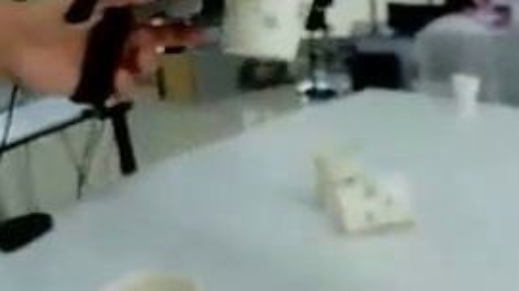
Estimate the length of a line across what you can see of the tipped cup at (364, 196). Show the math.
Physical span ~ 8.9 cm
Opposite edges: (361, 159), (367, 232)
Span in the image = sqrt((367 - 361)**2 + (232 - 159)**2) = 73 px
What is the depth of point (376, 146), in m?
0.755
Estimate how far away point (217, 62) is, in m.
4.974
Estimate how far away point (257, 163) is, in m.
0.721
